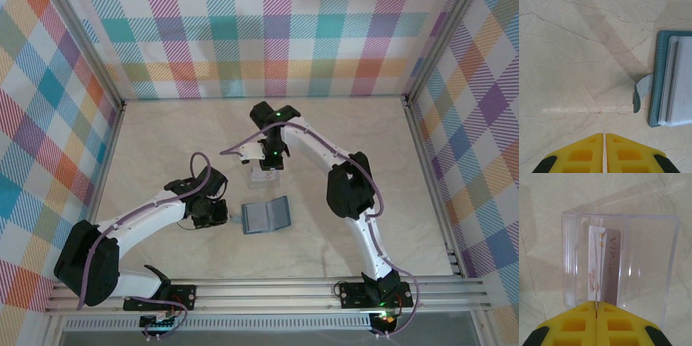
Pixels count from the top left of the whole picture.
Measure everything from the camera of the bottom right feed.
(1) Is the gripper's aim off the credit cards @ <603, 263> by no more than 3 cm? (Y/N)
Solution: Y.
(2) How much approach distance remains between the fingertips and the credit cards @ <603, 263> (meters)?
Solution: 0.026
